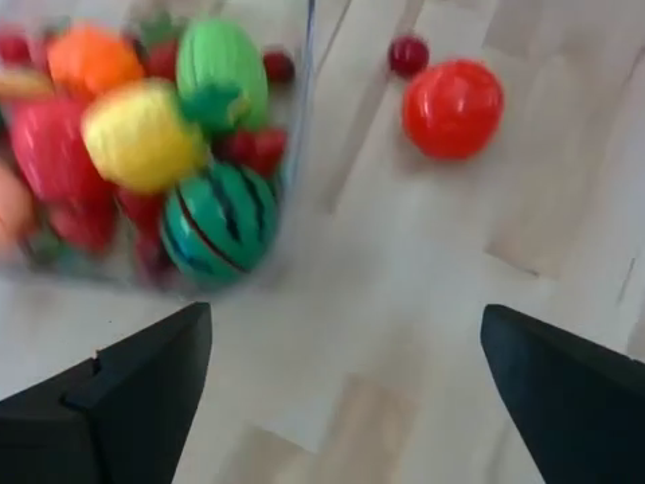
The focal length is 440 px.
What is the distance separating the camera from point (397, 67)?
0.264m

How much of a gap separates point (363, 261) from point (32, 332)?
8.14 inches

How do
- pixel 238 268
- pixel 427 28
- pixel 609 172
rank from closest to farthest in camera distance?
pixel 238 268 → pixel 609 172 → pixel 427 28

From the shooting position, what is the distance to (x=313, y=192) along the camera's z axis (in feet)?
0.868

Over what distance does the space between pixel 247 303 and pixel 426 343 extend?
105 mm

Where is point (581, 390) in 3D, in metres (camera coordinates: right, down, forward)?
(0.044, 0.025, 0.074)

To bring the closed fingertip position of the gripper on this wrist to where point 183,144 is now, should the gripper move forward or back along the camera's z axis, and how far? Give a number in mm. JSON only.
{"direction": "forward", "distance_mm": 97}

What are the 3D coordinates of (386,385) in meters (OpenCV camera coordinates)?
(0.036, 0.080, 0.244)

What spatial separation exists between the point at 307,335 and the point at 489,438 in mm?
114

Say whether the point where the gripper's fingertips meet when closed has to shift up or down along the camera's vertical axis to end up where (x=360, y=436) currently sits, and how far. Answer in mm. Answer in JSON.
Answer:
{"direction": "down", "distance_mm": 88}

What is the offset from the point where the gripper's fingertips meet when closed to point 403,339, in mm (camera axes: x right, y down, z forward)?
(39, 35, 138)

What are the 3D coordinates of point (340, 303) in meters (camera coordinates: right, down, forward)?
(0.010, 0.036, 0.253)

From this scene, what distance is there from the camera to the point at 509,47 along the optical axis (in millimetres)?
274

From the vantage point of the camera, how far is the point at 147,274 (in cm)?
25.8

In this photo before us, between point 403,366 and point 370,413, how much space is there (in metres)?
0.032

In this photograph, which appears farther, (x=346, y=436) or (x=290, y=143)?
(x=290, y=143)

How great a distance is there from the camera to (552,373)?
0.081 m

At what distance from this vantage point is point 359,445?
0.786 feet

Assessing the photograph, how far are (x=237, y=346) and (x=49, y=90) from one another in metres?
0.194

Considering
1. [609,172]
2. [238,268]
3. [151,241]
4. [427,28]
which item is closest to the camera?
[238,268]

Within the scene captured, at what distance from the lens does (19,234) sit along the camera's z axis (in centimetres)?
23.5

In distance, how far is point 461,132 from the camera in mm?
229

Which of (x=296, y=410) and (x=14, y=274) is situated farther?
(x=14, y=274)

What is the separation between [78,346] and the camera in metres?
0.256

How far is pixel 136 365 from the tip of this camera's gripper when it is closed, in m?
0.054

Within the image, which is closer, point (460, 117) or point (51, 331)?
point (460, 117)

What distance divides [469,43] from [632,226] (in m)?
0.145
